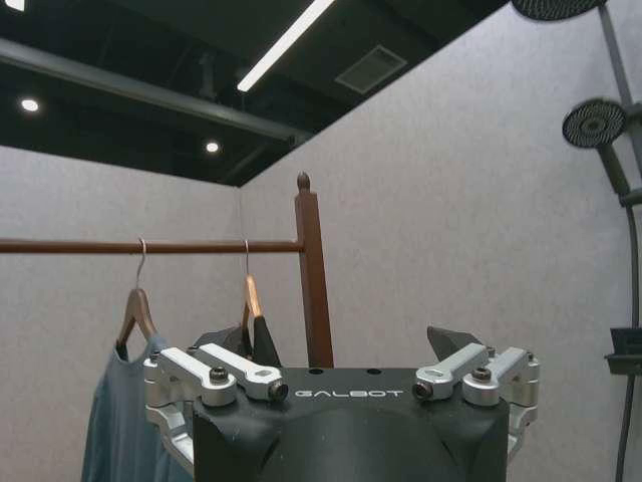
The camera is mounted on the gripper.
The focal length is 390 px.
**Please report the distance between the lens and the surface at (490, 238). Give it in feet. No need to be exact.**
4

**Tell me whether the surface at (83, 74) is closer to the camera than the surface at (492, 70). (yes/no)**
No.

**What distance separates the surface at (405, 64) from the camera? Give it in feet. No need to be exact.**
13

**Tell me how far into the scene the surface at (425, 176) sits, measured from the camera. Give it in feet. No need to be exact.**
5

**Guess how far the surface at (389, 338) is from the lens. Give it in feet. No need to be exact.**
5

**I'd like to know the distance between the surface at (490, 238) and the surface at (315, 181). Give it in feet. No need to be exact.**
3

